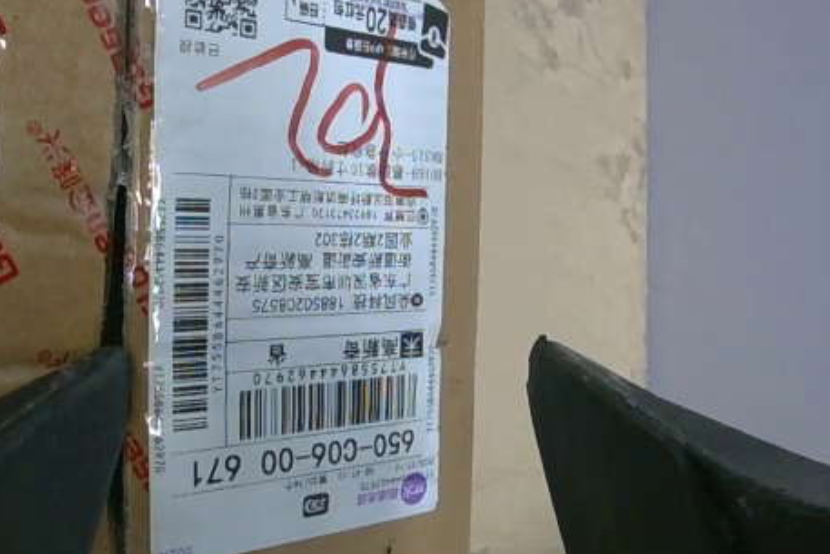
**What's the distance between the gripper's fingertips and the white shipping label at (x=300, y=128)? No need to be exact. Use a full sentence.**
The white shipping label sits 5 cm from the gripper's fingertips.

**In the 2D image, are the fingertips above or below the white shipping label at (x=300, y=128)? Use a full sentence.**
In the 2D image, the fingertips are below the white shipping label at (x=300, y=128).

